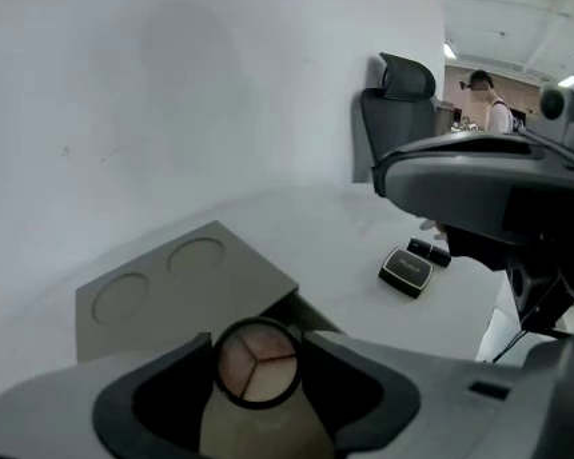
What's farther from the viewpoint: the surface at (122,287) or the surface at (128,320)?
the surface at (122,287)
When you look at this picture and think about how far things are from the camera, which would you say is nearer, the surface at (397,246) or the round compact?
the round compact
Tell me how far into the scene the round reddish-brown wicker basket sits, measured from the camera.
no round reddish-brown wicker basket in this image
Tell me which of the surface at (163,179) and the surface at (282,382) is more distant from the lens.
the surface at (163,179)
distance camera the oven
no oven visible
